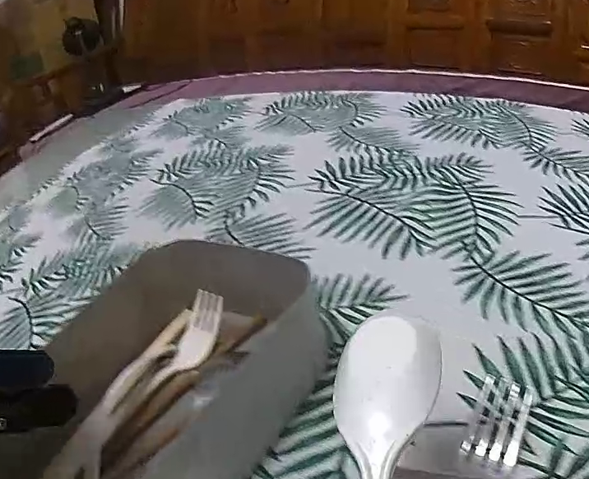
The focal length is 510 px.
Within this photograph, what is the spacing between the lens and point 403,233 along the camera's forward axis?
35.9cm

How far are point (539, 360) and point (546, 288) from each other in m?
0.065

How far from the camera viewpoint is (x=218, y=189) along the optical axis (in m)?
0.506

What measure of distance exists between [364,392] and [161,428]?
0.157m

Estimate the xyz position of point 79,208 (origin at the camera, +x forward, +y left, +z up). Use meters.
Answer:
(0.572, 0.256, 0.049)

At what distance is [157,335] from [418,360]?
8.57 inches

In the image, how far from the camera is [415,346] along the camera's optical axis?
13.9 centimetres

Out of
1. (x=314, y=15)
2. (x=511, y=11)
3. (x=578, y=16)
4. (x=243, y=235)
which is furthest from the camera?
(x=314, y=15)

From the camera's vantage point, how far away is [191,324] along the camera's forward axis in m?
0.298

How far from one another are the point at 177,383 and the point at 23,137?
6.015ft

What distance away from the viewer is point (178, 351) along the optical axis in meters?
0.293

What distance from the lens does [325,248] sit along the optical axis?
0.365 metres

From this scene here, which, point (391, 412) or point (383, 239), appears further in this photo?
point (383, 239)

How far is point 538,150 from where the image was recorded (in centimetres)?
45.6

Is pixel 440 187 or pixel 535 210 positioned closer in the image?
pixel 535 210

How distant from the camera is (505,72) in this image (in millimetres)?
1153

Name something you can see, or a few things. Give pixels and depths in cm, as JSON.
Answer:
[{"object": "white spoon", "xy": [387, 382], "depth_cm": 13.1}, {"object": "tray", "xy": [246, 431], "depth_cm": 20.7}, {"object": "metal fork", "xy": [497, 419], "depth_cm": 20.9}]

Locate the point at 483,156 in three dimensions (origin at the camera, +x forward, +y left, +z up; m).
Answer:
(0.456, -0.173, 0.085)
